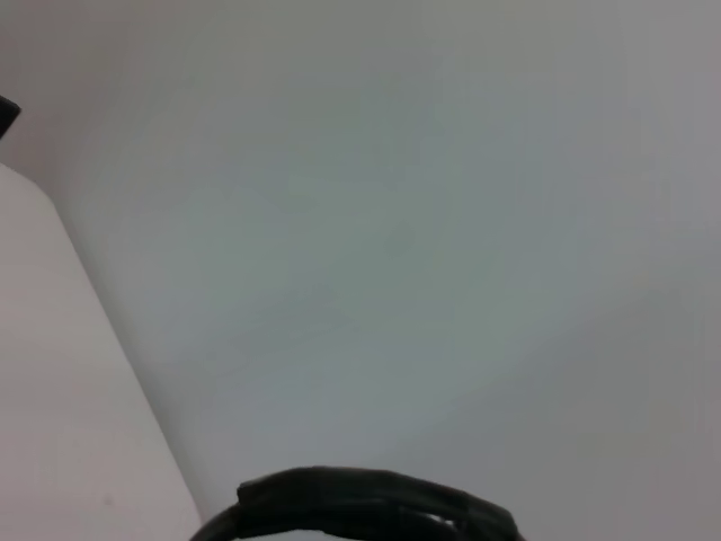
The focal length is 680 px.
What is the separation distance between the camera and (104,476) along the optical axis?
1.464ft

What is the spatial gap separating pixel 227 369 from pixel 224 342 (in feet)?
0.08

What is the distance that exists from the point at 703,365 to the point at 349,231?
10.64 inches

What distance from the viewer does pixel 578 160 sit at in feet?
1.61

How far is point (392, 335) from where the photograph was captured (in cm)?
51.0

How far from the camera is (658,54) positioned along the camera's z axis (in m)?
0.49

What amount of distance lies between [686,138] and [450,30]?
0.682 feet

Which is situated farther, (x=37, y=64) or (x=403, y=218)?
(x=37, y=64)

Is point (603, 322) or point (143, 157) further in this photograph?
point (143, 157)

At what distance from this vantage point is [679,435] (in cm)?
41.7

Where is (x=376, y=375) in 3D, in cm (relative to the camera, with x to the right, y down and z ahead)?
(0.6, 7.7, 50.6)

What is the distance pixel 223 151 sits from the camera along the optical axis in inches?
24.71

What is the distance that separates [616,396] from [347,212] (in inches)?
9.72

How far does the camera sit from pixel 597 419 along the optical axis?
438 millimetres

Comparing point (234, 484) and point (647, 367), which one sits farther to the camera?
point (234, 484)

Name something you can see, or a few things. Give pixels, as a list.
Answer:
- ribbed black handle (361, 504)

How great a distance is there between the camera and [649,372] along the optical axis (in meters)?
0.43

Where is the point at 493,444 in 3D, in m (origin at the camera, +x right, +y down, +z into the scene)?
(0.084, 0.116, 0.459)
